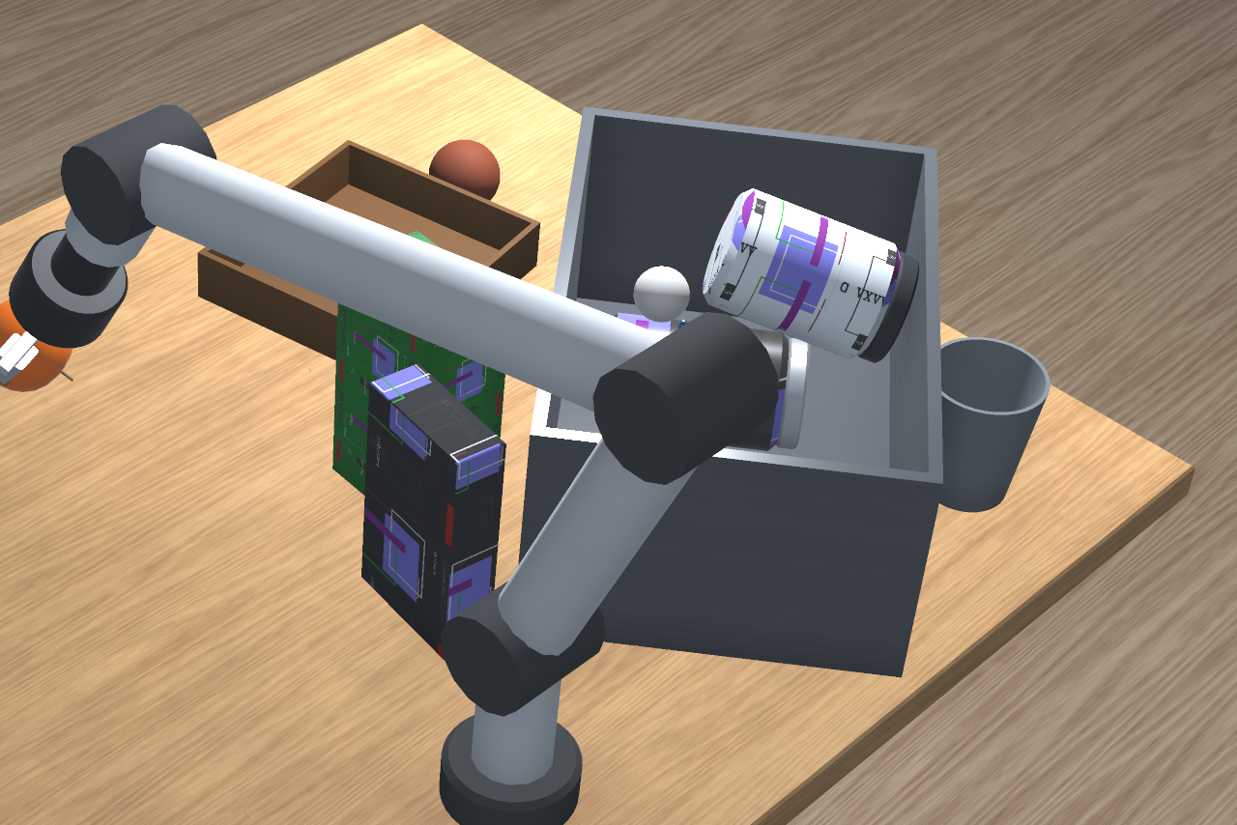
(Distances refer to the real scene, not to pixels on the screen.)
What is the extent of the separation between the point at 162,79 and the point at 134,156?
1.874 metres

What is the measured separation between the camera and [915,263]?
6.432 ft

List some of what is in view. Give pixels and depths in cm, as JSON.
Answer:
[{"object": "box", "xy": [429, 501], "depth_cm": 175.8}]

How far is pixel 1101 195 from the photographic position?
352.0 cm

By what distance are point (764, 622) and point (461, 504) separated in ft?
0.744

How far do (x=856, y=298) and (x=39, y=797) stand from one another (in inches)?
25.61

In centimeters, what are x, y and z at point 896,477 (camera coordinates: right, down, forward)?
(17.4, 4.1, 173.9)

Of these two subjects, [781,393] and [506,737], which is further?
[781,393]

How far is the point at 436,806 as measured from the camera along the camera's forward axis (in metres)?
1.720

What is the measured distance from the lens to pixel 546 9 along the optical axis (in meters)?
3.750

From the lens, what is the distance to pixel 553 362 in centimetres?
147.9

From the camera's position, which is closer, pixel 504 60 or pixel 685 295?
pixel 685 295

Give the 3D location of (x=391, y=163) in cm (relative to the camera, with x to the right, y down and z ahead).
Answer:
(-17.8, -19.5, 218.4)

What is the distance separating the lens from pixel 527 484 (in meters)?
1.765

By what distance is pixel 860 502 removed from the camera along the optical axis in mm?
1753

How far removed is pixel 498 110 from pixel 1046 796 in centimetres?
89.1

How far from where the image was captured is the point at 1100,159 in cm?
358.4

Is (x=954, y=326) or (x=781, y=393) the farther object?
(x=954, y=326)
